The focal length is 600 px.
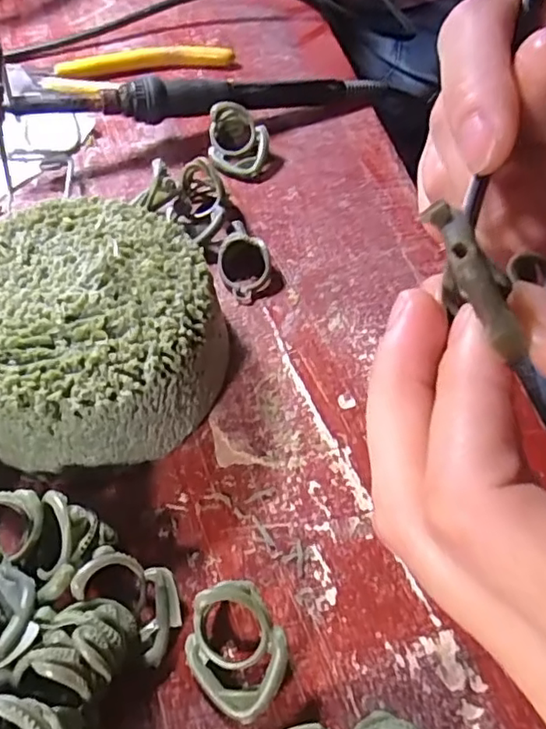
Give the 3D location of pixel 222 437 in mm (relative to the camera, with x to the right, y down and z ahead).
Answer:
(-20, 28, 229)

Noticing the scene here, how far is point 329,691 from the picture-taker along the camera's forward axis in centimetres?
18.1

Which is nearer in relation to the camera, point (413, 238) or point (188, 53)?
point (413, 238)

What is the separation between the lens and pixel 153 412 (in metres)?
0.204

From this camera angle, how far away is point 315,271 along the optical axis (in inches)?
10.97

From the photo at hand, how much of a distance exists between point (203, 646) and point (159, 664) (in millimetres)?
15

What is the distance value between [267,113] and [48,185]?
12.6 centimetres

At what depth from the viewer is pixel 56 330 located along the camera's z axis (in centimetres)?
19.9

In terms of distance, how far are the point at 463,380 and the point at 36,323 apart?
0.476 ft

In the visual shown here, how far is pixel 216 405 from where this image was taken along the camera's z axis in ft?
0.774

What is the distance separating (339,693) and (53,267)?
17.0 centimetres

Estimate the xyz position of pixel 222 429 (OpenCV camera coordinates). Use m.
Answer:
(-0.020, 0.025, 0.231)

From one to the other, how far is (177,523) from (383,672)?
8.1cm

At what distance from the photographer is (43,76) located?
0.338 meters

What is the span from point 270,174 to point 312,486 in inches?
6.80

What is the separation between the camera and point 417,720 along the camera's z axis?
0.584ft

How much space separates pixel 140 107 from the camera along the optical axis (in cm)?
30.3

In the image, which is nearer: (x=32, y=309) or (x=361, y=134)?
(x=32, y=309)

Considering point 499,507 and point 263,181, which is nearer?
point 499,507

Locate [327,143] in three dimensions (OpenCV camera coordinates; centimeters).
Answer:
(2.9, -11.9, 33.3)

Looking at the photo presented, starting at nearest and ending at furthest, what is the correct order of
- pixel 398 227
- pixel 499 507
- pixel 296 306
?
pixel 499 507
pixel 296 306
pixel 398 227

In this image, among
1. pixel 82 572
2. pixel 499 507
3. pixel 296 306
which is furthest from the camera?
pixel 296 306

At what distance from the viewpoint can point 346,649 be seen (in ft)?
0.618
